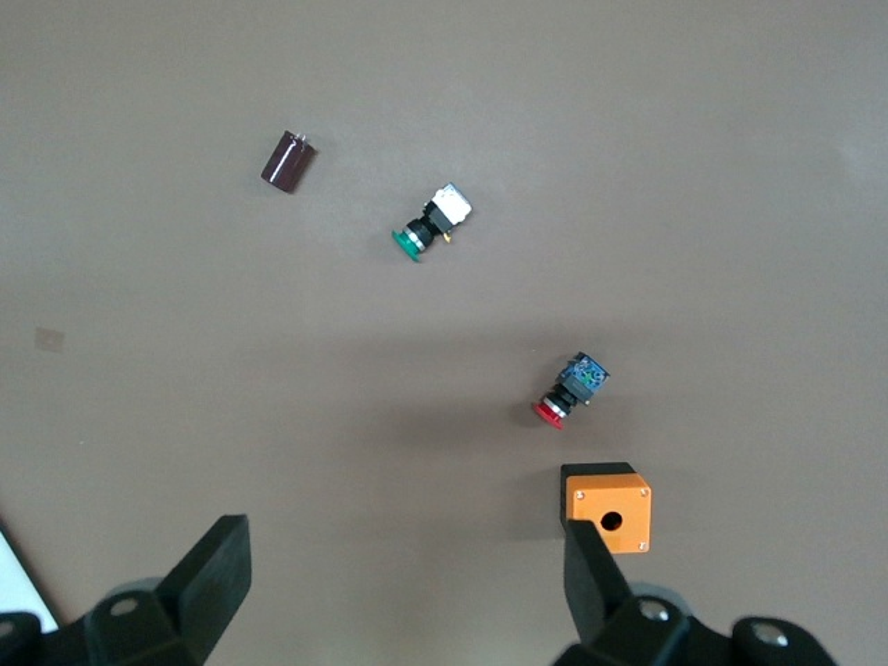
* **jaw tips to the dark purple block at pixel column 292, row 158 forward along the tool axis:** 37.1 centimeters.
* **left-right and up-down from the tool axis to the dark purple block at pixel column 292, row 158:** Left by 13.4 centimeters; up by 18.6 centimeters.
